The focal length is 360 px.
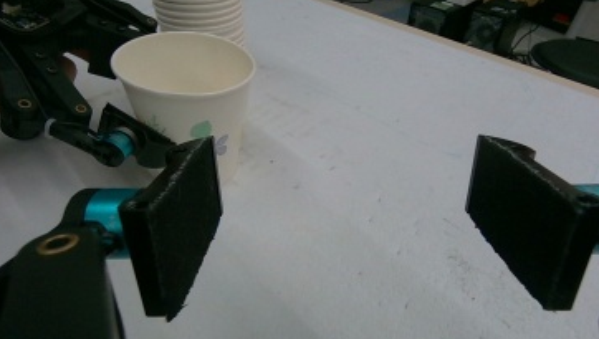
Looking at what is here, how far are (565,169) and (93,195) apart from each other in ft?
1.006

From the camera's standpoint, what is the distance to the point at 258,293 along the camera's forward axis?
0.185m

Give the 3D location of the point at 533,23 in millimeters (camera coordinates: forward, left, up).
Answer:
(1892, -1266, 788)

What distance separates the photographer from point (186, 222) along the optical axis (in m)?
0.085

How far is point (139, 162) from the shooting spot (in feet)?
0.686

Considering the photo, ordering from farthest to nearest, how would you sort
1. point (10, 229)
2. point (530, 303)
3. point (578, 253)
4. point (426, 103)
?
point (426, 103) > point (10, 229) > point (530, 303) > point (578, 253)

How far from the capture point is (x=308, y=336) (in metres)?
0.168

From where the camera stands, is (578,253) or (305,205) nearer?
(578,253)

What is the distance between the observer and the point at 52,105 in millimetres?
188

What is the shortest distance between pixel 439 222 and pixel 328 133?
11.3 cm

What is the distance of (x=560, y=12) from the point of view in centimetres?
212.8

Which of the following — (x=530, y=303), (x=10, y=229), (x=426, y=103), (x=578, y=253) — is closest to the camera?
(x=578, y=253)

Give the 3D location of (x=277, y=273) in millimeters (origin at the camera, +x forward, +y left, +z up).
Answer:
(193, 12, -56)

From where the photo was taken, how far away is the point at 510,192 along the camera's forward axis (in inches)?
3.52

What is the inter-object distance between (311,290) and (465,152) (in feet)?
0.558

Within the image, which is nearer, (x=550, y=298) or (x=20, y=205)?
(x=550, y=298)

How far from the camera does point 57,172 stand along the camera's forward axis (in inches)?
9.87

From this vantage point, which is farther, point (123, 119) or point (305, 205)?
point (305, 205)

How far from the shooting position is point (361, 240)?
211 millimetres

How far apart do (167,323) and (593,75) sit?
1105 millimetres

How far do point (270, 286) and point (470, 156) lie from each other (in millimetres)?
185

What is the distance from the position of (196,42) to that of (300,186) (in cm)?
11.3

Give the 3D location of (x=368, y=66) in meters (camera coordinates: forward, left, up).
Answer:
(0.384, -0.074, 0.109)
